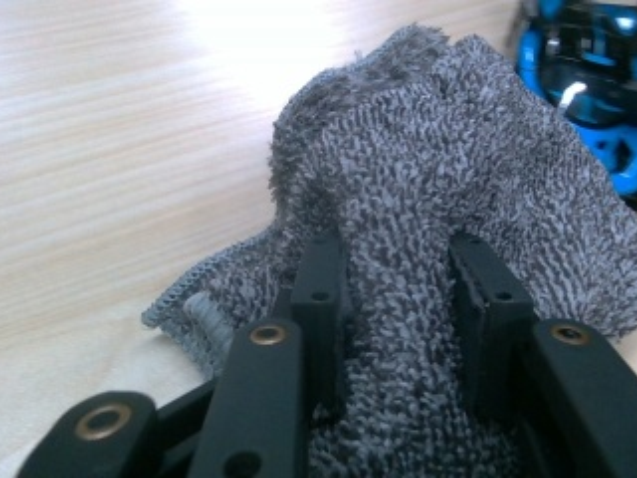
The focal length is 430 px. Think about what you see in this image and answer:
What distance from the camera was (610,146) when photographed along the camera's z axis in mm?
166

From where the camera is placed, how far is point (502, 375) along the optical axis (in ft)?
0.23

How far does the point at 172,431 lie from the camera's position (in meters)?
0.07

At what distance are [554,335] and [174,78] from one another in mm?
204

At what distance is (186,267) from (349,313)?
0.308 feet

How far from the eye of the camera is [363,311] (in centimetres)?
7.8

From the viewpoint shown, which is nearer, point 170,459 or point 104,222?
point 170,459

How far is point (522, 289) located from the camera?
0.07 metres

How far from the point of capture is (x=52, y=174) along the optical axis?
0.586 ft

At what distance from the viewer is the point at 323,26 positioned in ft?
0.79

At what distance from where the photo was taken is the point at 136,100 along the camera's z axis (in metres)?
0.20

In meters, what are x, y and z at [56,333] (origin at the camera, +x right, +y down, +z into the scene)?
(-0.082, 0.030, 0.142)

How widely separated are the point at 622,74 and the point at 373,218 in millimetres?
165

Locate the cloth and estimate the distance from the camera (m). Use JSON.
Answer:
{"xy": [446, 150], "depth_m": 0.092}

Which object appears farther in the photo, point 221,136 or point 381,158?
point 221,136

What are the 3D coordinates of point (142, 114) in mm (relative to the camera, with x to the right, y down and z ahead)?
(-78, -56, 199)

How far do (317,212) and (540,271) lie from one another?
50mm

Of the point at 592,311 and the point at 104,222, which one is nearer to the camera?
the point at 592,311
